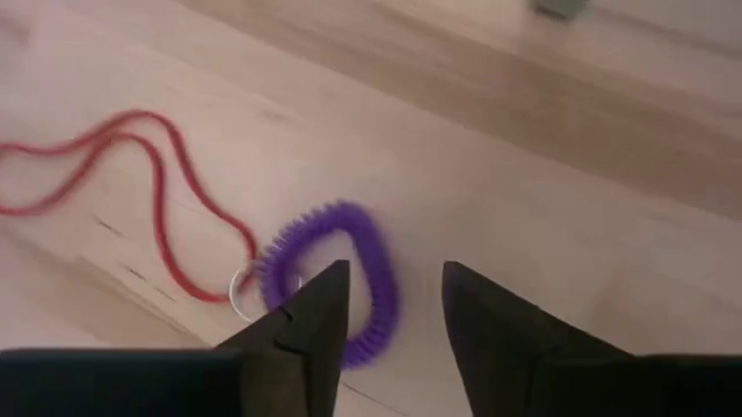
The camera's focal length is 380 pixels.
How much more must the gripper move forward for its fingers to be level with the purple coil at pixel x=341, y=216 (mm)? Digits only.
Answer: 26
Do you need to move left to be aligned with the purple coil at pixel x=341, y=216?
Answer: Yes
